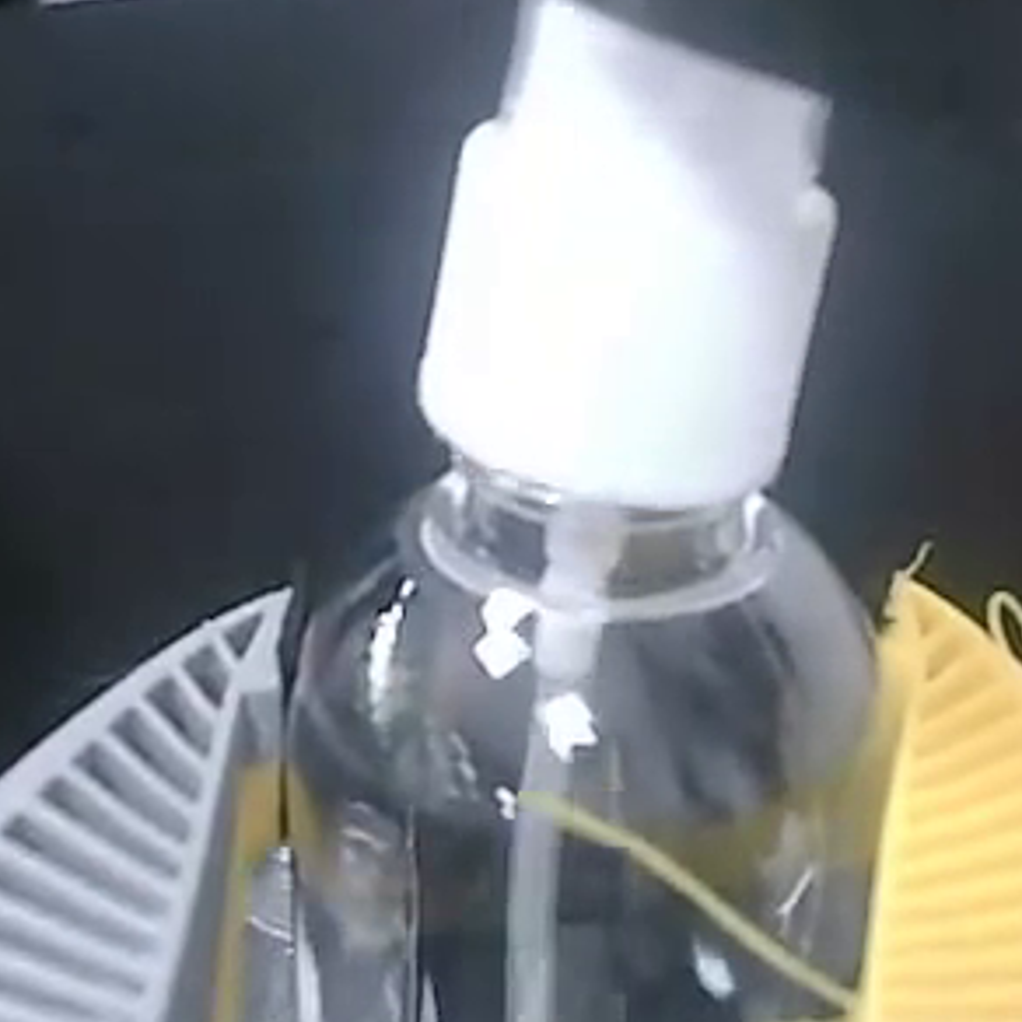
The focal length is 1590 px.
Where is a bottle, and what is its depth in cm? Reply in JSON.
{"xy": [593, 670], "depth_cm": 10.4}
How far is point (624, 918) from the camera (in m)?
0.10
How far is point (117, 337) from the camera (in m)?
0.36
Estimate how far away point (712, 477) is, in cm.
10.3
